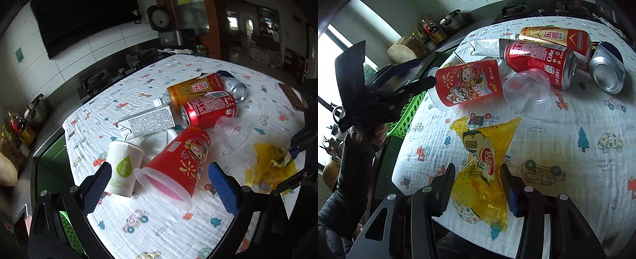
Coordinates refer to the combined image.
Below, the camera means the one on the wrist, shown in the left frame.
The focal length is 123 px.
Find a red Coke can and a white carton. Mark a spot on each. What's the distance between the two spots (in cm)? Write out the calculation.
Red Coke can: pixel (210, 109), depth ~ 20.9 cm
White carton: pixel (148, 124), depth ~ 23.2 cm
Gap in the image plane ~ 11.8 cm
Depth gap = 23.2 - 20.9 = 2.3 cm
Total distance = sqrt(gap in the image plane**2 + depth gap**2) = sqrt(11.8**2 + 2.3**2) = 12.0 cm
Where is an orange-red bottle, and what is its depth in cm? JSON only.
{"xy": [196, 88], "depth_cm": 26.4}
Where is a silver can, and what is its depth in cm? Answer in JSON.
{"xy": [235, 90], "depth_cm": 24.8}
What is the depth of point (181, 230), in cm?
13.3
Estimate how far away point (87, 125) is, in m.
0.373
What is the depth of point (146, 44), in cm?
105.7
